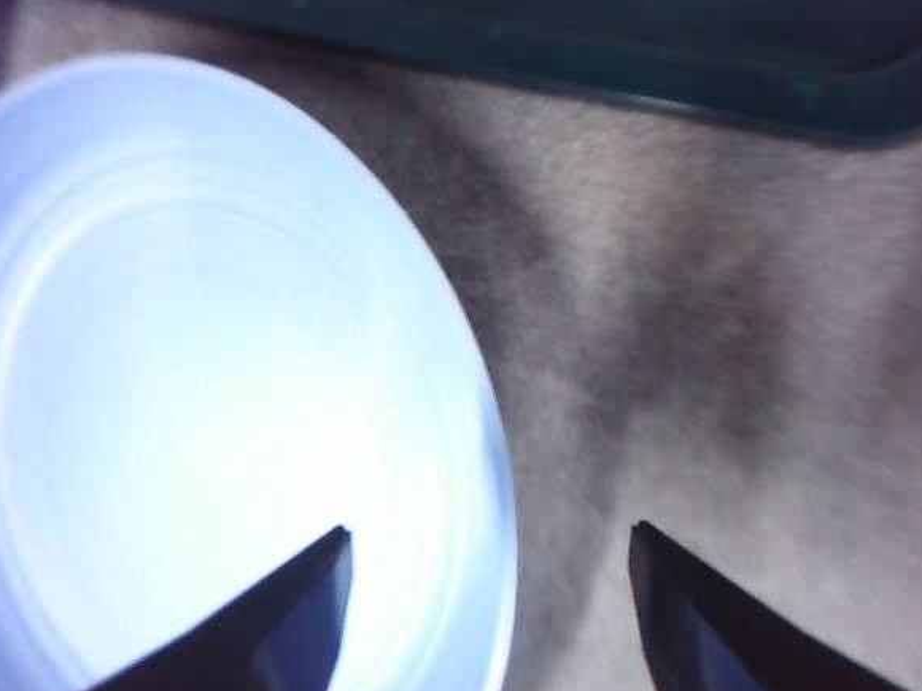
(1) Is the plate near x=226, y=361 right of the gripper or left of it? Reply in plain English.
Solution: In this image, the plate near x=226, y=361 sits on the gripper's left.
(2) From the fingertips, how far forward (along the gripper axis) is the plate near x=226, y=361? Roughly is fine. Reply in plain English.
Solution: The approach-axis offset between the TCP and the plate near x=226, y=361 is 7cm.
